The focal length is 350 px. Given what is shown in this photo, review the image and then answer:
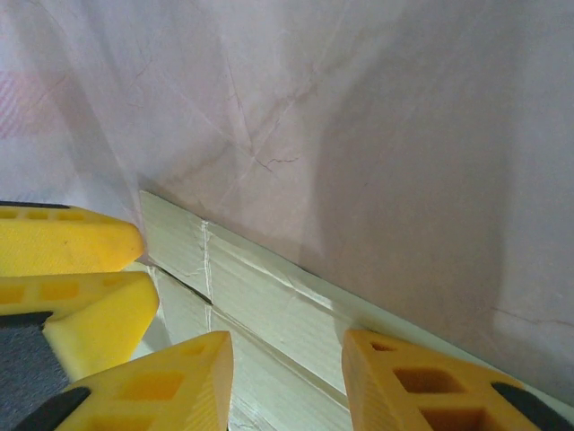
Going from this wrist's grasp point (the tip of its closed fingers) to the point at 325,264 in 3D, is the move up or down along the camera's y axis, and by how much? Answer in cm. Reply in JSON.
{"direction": "up", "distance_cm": 2.3}

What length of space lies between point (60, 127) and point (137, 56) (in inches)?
4.20

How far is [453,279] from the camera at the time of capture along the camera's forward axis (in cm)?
6.8

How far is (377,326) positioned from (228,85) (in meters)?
0.072

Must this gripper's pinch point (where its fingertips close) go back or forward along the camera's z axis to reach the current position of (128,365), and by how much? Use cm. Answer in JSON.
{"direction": "back", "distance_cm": 2.1}

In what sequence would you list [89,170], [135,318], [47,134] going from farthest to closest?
[47,134]
[89,170]
[135,318]

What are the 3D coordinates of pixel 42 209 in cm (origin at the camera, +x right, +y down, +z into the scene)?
(-10.5, -0.3, 15.3)

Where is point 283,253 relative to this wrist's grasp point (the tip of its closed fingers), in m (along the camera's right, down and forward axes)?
(-0.001, -0.025, 0.007)

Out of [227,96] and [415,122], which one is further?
[227,96]

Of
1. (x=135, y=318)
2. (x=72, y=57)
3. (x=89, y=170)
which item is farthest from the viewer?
(x=89, y=170)

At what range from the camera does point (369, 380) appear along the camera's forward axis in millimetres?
69

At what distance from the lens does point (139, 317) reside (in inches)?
4.60

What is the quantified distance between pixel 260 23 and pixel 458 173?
54mm

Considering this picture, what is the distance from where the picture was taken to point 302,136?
0.081 m

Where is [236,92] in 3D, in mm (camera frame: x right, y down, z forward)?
(-12, -32, 91)

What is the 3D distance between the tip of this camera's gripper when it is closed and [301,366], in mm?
24

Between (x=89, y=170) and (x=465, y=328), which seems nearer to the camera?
(x=465, y=328)

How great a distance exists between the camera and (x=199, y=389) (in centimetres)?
6.3

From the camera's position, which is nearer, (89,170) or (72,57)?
(72,57)

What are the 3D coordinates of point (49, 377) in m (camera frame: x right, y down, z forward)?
(-0.061, 0.042, 0.092)

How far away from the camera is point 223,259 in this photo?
123mm

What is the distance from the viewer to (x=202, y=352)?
7.8 centimetres

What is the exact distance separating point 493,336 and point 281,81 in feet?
0.225

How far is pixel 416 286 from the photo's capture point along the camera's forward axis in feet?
0.243

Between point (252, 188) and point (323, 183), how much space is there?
0.082 ft

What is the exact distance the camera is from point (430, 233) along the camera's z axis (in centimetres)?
6.8
